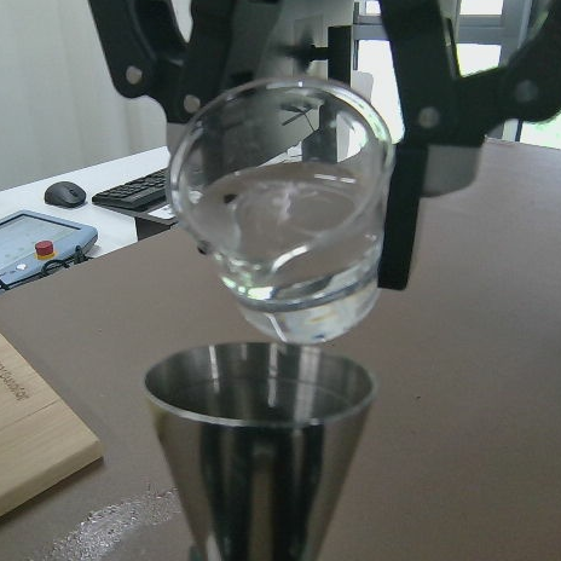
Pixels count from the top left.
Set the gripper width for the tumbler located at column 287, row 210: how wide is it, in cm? 5.7 cm.
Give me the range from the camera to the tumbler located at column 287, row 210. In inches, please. 5.7 in.
